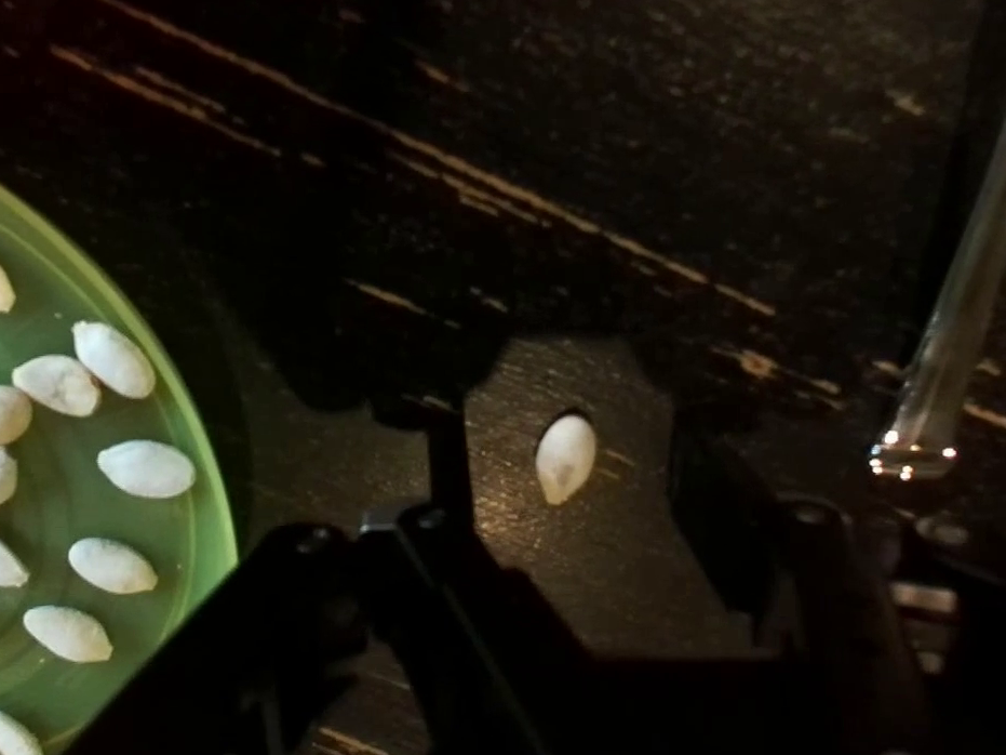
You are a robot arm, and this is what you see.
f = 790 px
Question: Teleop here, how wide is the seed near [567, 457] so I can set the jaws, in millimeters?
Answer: approx. 13 mm

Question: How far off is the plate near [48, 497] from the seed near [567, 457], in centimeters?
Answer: approx. 11.4 cm

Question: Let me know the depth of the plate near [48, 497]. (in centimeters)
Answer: approx. 17.4 cm

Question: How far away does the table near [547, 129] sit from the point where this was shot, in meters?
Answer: approx. 0.150 m

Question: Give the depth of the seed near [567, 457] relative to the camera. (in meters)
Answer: approx. 0.172 m

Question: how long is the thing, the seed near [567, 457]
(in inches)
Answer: approx. 0.9 in

